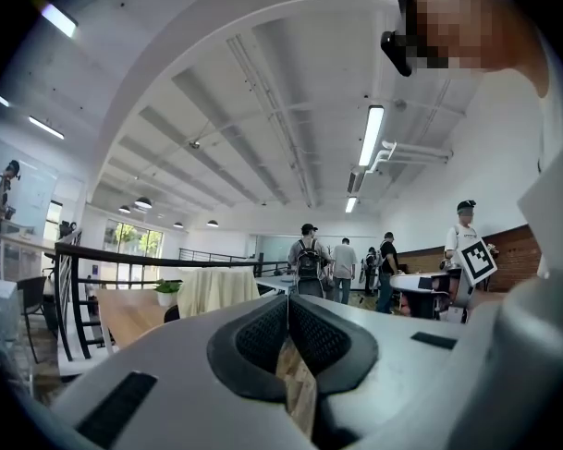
**Question:** From where the camera stands, is the spot at pixel [255, 129] or the spot at pixel [373, 206] closer?
**Answer:** spot at pixel [255, 129]

**Question:** Which is closer to where the photo was taken from, the garment at [215, 291] or the spot at pixel [305, 160]?
**Answer:** garment at [215, 291]

